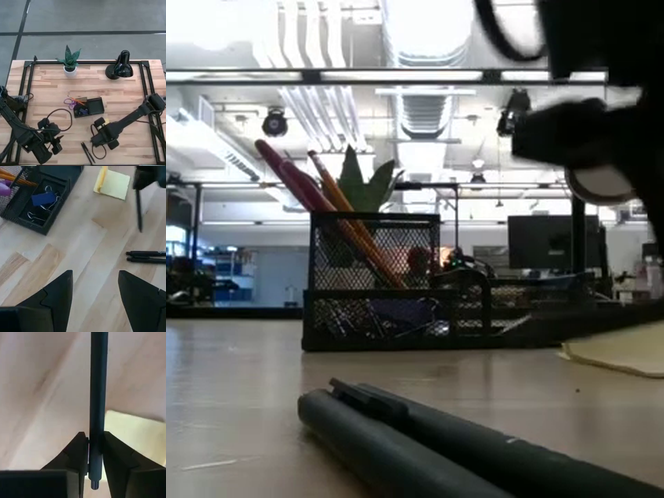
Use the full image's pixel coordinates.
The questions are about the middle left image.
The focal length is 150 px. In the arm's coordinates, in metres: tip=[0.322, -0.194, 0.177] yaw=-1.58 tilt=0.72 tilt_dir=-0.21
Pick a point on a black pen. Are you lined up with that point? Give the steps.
Black pen: pixel (139, 210)
Going straight down, the gripper lands at: (72, 294)
Error right in the image ≈ 0.149 m
Error up in the image ≈ 0.186 m
Image right, in the arm's axes = (cos(yaw), sin(yaw)) = (cos(-1.58), sin(-1.58)) = (-0.009, -1.000)
Image up, in the arm's axes = (-sin(yaw), cos(yaw)) = (1.000, -0.009)
Move = error right · image right + error up · image up = 0.149 · (-0.009, -1.000) + 0.186 · (1.000, -0.009) = (0.185, -0.151) m
Target = tip + move = (0.322, -0.194) + (0.185, -0.151) = (0.507, -0.345) m
Distance to move = √(0.185² + (-0.151)²) = 0.239 m
Lined up (within 0.02 m)? 0.239 ≥ 0.02, so no
